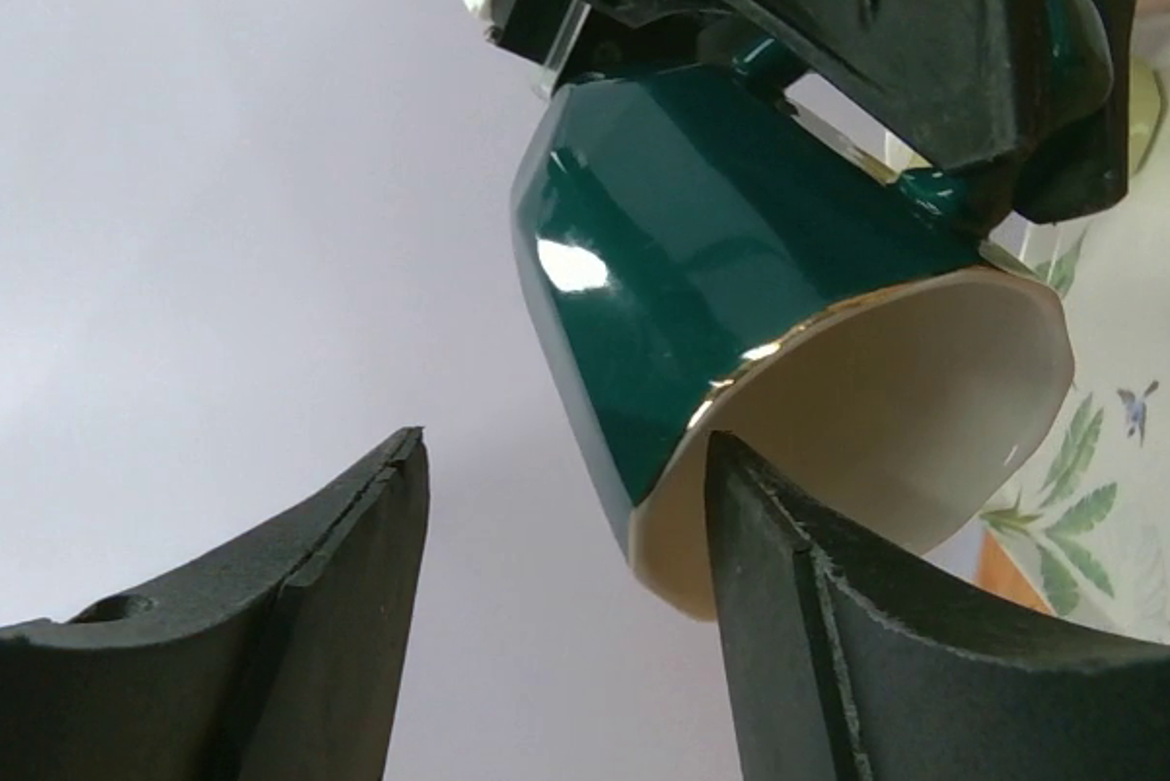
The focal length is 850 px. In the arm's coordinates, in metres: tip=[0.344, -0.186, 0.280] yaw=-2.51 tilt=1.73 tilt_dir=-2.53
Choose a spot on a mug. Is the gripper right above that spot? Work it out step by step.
Mug: pixel (767, 302)
Where the gripper would land: (592, 453)
Offset right in the image ≈ 0.006 m
Offset up in the image ≈ -0.036 m (as if seen from straight overhead; perspective puts the point's pixel above the landing spot)
Image right, in the arm's axes = (cos(yaw), sin(yaw)) = (cos(-2.51), sin(-2.51)) = (-0.807, -0.590)
Image up, in the arm's axes = (-sin(yaw), cos(yaw)) = (0.590, -0.807)
Move = offset right × image right + offset up × image up = 0.006 × (-0.807, -0.590) + (-0.036) × (0.590, -0.807) = (-0.026, 0.026) m
Target = tip + move = (0.344, -0.186) + (-0.026, 0.026) = (0.318, -0.160) m
Distance to move = √((-0.026)² + 0.026²) = 0.037 m
Lined up (within 0.02 m)? 0.037 ≥ 0.02, so no
